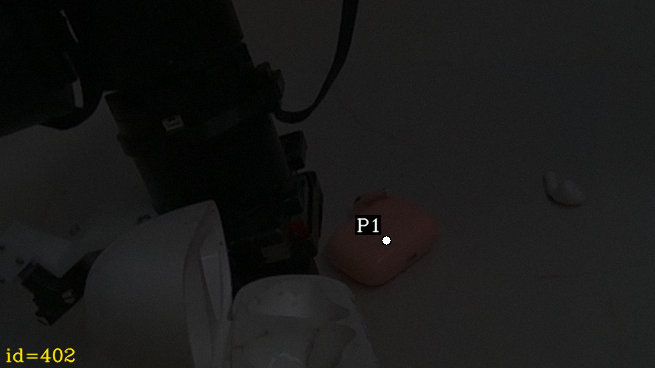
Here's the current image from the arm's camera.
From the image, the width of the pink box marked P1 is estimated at 47 millimeters.
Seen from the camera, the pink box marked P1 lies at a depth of 316 millimeters.
